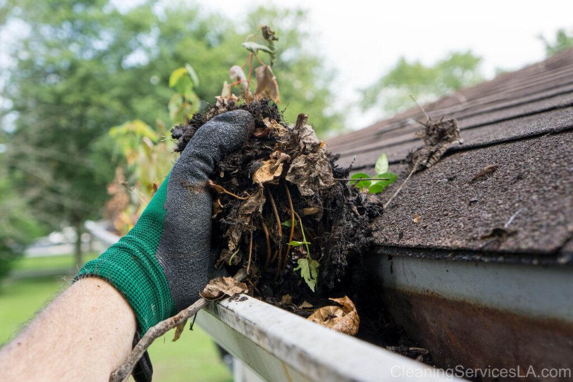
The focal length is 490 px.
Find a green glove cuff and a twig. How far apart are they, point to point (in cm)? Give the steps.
Green glove cuff: at (139, 265), depth ≈ 38.3 cm
Twig: at (291, 225), depth ≈ 39.9 cm
Difference in the image plane ≈ 12.2 cm
Depth difference = 39.9 − 38.3 = 1.6 cm
Straight-line distance = √(difference in the image plane² + depth difference²) = √(12.2² + 1.6²) = 12.3 cm
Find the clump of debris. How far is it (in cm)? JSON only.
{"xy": [300, 210], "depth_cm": 40.8}
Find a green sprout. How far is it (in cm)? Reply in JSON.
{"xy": [306, 262], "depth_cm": 39.6}
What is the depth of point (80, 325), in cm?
35.4
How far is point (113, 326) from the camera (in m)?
0.359
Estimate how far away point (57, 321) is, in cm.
35.4
